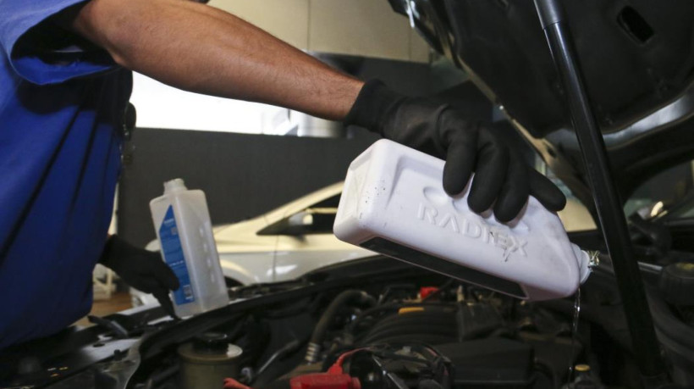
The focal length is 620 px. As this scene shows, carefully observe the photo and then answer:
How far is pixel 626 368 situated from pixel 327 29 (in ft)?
16.2

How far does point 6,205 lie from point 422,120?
0.61m

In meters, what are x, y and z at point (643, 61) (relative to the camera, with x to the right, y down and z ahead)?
(0.45, -0.20, 0.93)

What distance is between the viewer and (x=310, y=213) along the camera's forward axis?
145 inches

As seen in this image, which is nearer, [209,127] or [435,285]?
[435,285]

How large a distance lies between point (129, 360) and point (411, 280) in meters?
0.86

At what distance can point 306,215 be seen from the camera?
145 inches

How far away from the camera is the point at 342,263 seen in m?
1.66

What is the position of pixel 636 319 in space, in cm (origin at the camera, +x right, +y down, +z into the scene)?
(29, 13, 62)

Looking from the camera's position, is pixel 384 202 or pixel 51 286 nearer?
pixel 384 202

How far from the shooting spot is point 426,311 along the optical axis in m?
1.18

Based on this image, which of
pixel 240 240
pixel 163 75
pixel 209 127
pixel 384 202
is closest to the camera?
pixel 384 202

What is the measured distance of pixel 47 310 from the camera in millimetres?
1032

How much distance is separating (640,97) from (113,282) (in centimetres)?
576

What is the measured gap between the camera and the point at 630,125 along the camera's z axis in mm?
1043

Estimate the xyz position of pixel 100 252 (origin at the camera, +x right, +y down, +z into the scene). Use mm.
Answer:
(-460, 109, 1149)

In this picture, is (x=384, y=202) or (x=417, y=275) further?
(x=417, y=275)

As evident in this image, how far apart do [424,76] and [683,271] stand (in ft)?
19.5

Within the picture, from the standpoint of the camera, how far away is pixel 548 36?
615mm

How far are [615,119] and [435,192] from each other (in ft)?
1.90

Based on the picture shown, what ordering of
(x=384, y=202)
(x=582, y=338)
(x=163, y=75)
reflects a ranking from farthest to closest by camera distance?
(x=582, y=338) > (x=163, y=75) > (x=384, y=202)

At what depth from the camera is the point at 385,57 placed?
19.6 ft

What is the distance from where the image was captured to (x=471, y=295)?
138 centimetres
